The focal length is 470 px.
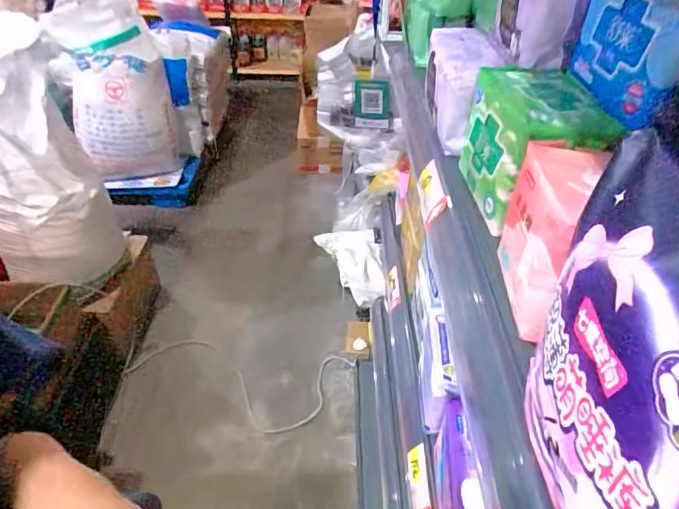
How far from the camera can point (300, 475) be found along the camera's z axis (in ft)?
4.585

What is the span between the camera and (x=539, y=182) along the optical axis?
0.308 metres

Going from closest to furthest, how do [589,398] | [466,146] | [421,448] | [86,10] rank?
[589,398], [466,146], [421,448], [86,10]

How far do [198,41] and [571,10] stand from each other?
2.548 m

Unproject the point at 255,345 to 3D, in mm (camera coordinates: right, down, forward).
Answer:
(-310, 337, 1768)

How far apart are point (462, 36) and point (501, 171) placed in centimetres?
25.1

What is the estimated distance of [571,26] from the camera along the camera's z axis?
1.408ft

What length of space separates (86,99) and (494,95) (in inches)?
83.17

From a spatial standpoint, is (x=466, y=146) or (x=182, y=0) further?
(x=182, y=0)

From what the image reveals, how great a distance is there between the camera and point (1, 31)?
118.7 centimetres

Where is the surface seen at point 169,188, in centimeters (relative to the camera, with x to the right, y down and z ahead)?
(-80.0, -31.4, 228.6)

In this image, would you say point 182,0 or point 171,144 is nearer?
point 171,144

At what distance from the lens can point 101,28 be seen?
2120mm

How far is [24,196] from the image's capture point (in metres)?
1.279

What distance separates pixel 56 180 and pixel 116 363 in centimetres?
62.9

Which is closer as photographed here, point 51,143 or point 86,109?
point 51,143

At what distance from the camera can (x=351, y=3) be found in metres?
2.446

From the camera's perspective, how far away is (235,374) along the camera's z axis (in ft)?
5.539

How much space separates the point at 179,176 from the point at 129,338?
0.962 m

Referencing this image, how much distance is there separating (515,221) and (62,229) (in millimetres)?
1366

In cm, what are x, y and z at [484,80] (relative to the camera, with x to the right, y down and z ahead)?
(13.6, -16.4, 44.0)

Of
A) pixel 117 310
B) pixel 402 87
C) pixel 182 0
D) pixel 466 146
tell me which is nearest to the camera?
pixel 466 146

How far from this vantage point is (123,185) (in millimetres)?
2281
